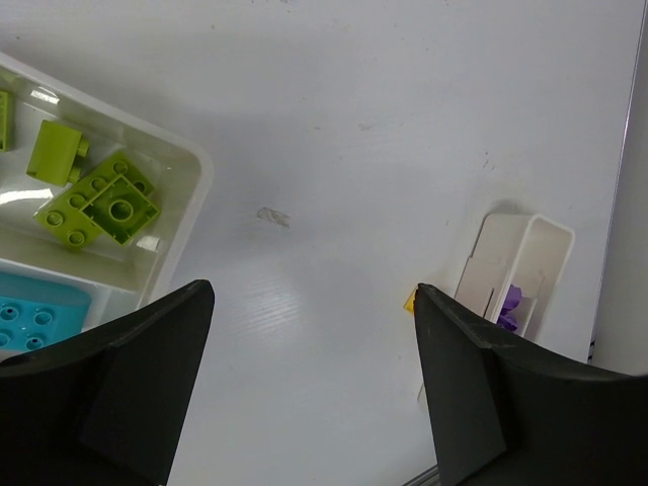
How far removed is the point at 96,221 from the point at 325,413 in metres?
0.297

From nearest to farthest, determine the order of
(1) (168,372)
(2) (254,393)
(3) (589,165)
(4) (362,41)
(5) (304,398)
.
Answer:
(1) (168,372) → (4) (362,41) → (2) (254,393) → (5) (304,398) → (3) (589,165)

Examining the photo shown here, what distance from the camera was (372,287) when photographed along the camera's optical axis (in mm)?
405

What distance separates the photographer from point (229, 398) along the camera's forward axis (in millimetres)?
354

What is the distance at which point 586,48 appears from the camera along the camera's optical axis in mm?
485

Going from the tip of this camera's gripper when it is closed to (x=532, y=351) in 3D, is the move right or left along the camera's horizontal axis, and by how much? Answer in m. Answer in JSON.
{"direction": "right", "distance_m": 0.050}

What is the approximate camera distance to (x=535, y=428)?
0.200ft

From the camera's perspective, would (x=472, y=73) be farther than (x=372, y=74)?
Yes

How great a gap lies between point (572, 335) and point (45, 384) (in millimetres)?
744

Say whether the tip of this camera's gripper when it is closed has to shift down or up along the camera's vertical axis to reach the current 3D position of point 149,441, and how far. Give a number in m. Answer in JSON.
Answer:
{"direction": "down", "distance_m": 0.033}

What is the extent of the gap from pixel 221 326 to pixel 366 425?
22.5 centimetres

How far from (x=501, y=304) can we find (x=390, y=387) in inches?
6.08

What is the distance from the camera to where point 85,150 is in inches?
8.57

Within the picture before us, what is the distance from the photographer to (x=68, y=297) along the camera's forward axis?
0.249 meters

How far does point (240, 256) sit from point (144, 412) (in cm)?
23.5

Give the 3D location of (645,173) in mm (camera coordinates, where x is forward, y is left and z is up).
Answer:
(625, -511, 116)

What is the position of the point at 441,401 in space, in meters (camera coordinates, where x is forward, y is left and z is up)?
(0.110, -0.033, -0.043)

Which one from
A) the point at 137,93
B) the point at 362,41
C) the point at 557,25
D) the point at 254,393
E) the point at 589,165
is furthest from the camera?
the point at 589,165

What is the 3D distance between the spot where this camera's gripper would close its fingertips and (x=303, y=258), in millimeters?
208

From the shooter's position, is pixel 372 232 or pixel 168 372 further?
pixel 372 232

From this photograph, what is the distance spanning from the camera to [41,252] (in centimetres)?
22.6

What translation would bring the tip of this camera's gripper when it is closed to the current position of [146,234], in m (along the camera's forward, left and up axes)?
(0.108, 0.109, 0.025)

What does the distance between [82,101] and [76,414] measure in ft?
0.513

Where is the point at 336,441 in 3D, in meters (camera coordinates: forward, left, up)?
(0.433, -0.014, -0.214)

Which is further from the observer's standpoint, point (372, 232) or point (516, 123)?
point (516, 123)

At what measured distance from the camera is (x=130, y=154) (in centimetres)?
26.3

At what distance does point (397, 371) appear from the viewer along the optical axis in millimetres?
454
